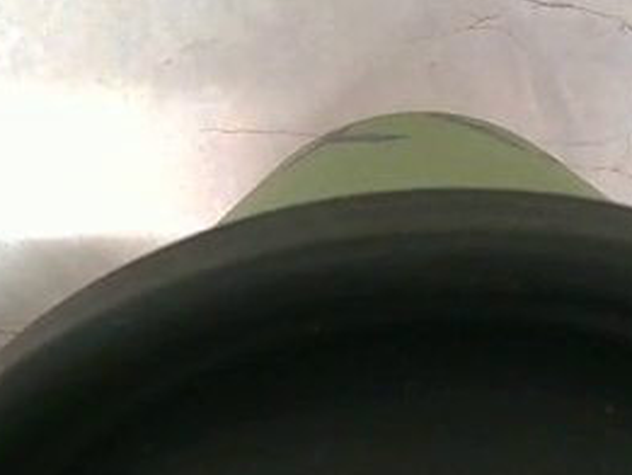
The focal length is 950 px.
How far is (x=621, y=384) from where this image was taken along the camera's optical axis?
5.9 centimetres

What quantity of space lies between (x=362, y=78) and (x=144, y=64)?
3.4 centimetres

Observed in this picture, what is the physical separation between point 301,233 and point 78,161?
11.0 centimetres

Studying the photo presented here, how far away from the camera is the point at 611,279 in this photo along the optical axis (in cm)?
6.0

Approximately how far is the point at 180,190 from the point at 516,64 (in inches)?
2.34

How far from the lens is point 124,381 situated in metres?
0.07

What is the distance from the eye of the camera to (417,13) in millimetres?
154

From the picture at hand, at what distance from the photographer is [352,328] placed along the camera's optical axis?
63mm

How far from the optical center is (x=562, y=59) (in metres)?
0.15

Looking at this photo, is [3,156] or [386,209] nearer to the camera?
[386,209]

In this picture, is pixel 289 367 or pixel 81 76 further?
pixel 81 76

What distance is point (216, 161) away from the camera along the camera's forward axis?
0.16m

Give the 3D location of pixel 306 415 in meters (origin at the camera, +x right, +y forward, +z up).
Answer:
(-0.001, 0.058, -0.011)

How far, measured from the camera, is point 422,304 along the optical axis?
0.06 metres

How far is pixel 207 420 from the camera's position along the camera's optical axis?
2.42 inches

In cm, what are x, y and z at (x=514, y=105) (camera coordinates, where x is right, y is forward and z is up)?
(3.3, 15.6, 2.2)

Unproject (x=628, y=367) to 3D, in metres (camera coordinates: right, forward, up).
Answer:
(0.021, 0.061, -0.008)

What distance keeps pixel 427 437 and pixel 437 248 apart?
0.49 inches

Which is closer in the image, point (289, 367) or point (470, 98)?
point (289, 367)

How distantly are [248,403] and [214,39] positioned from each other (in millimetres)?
105
